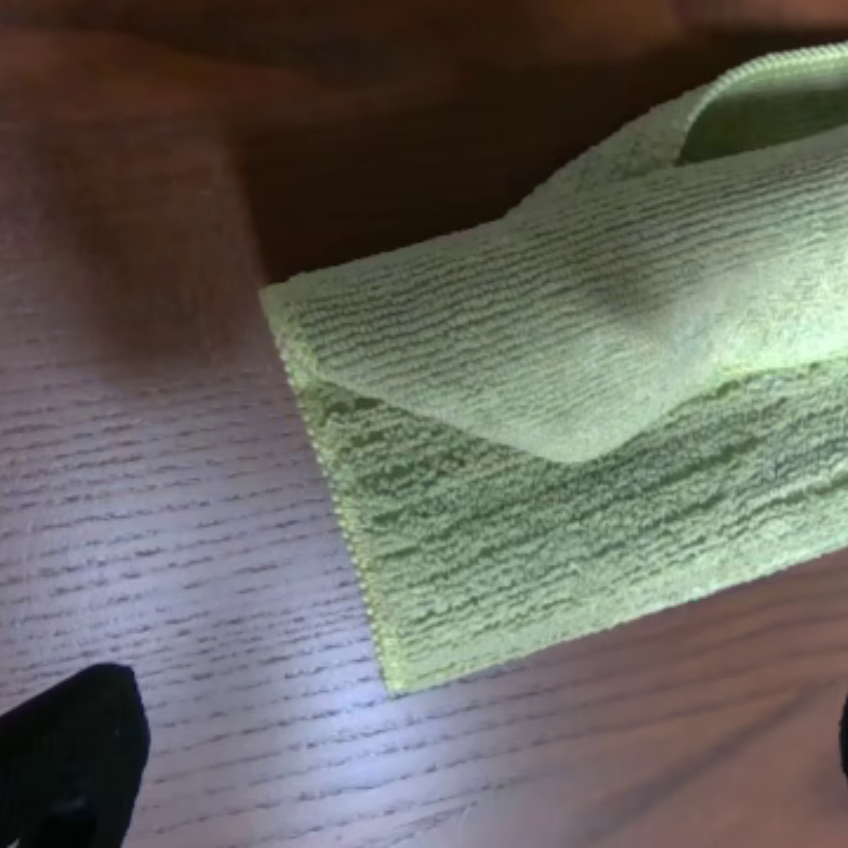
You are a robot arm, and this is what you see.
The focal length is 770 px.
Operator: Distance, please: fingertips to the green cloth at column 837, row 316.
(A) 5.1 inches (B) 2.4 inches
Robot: (A) 5.1 inches
